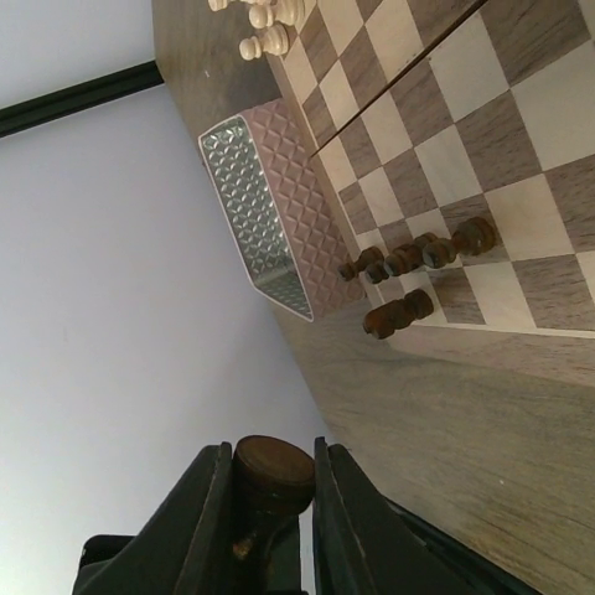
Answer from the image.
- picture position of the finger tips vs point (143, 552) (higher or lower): higher
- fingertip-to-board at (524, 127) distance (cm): 14.1
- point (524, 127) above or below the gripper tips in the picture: above
